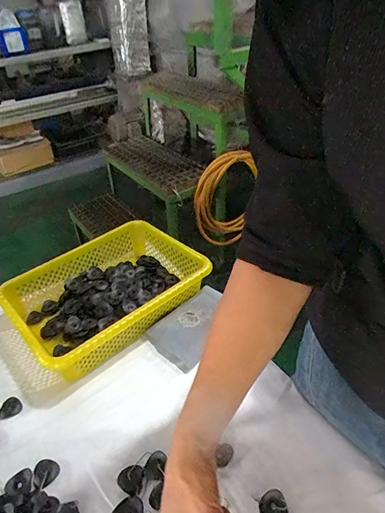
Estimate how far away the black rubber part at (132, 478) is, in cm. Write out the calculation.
Opposite edges: (132, 465), (132, 496)
True size ~ 4.1 cm
Apparent size = 496 - 465 = 31 px
Focal length ~ 340 px
Distance from the camera = focal length * true size / apparent size = 340 * 4.1 / 31 = 45.0 cm
